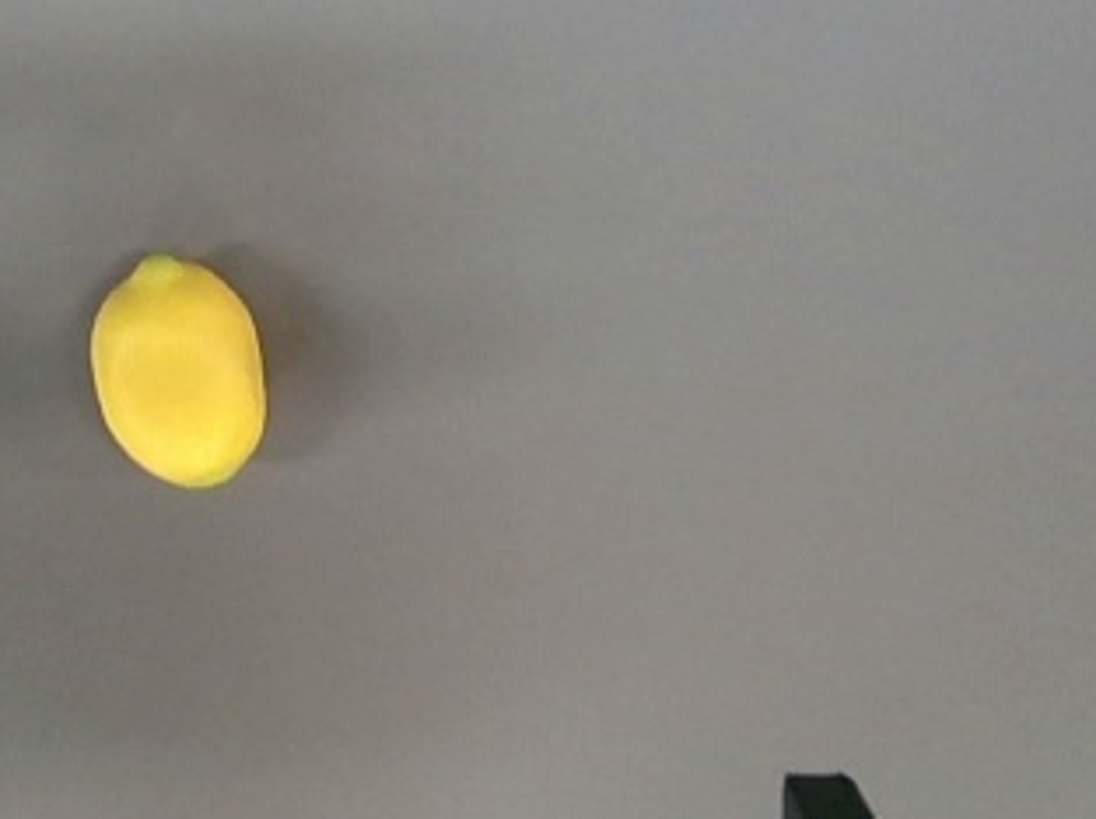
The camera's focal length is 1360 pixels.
how wide would u say the yellow lemon is
A: 1.5 inches
B: 3.7 inches
C: 2.4 inches
=> C
What distance separates the yellow lemon from the camera?
A: 38.9 inches
B: 19.0 inches
=> B
